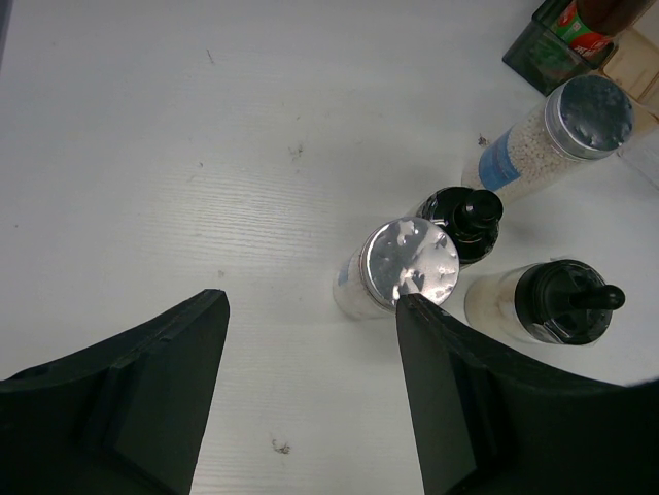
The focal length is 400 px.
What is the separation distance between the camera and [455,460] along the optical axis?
0.089 metres

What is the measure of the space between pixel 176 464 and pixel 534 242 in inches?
15.68

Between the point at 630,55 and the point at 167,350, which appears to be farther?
the point at 630,55

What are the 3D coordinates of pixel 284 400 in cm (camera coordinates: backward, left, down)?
(-35.3, 3.6, 12.9)

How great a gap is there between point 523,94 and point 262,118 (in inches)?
11.19

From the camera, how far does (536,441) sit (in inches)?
2.23

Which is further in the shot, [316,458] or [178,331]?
[316,458]

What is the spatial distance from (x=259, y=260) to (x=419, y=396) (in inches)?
10.70

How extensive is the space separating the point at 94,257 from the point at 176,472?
313 mm

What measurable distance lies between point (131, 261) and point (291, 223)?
0.149 metres

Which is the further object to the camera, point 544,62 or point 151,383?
point 544,62

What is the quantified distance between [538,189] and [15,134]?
47.2 cm

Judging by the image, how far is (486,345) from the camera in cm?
9.3

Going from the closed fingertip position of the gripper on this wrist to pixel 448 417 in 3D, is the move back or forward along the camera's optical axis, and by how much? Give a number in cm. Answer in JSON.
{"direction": "back", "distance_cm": 5.6}

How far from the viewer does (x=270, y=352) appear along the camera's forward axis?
14.14 inches

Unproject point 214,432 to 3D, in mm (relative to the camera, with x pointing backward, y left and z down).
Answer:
(-342, 95, 153)

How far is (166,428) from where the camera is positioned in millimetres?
92

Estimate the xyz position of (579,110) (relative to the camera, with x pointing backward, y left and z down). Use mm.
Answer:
(-265, -169, -95)

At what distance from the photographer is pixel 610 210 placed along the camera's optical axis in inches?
16.52

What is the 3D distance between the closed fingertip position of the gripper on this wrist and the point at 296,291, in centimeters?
22.4

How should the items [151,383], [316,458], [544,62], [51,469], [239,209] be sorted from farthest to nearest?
[544,62] > [239,209] > [316,458] > [151,383] > [51,469]

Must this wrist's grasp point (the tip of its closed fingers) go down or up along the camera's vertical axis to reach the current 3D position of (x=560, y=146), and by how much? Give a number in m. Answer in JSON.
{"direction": "up", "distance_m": 0.090}

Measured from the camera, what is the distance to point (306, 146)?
398mm

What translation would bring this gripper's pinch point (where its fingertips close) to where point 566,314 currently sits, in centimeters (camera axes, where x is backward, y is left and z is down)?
(-12.7, -17.3, 2.5)

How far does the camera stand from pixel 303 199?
1.272 ft

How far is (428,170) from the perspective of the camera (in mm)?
407

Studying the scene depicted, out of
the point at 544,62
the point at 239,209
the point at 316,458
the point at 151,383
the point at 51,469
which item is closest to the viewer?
the point at 51,469
